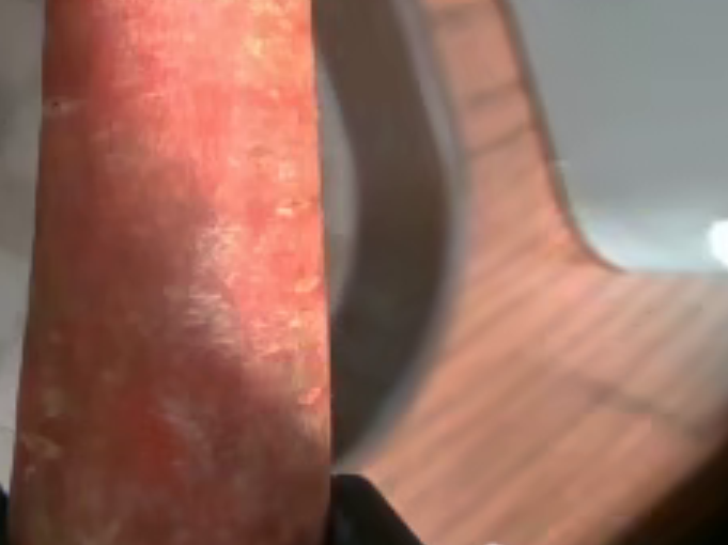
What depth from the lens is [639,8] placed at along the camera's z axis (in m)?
0.204

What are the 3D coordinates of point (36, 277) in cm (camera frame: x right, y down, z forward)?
(-2.7, 0.1, 8.4)

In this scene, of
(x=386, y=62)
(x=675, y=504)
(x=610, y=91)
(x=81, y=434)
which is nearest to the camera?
(x=81, y=434)

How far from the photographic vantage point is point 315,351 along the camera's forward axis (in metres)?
0.088

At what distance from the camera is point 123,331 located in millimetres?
80

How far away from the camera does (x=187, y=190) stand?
83 mm

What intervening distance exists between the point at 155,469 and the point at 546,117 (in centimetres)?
17.0

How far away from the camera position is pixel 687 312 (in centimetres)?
27.3

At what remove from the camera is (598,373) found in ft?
0.831

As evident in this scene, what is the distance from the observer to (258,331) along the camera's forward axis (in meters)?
0.083

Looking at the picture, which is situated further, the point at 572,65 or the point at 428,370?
the point at 572,65

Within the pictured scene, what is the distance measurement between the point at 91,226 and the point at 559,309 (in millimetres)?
174

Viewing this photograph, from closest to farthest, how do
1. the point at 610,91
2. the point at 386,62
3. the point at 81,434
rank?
the point at 81,434
the point at 386,62
the point at 610,91

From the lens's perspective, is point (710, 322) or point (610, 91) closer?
point (610, 91)

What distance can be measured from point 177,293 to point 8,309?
0.279 ft

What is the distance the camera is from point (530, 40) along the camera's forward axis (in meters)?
0.224

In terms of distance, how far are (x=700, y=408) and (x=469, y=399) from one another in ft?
0.258

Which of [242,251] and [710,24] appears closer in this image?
[242,251]

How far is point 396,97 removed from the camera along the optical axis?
192 mm

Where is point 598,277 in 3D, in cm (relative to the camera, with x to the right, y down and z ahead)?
(5.0, 0.0, 25.0)

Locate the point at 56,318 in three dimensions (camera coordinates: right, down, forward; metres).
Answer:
(-0.025, 0.004, 0.082)

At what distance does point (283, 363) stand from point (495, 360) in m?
0.151
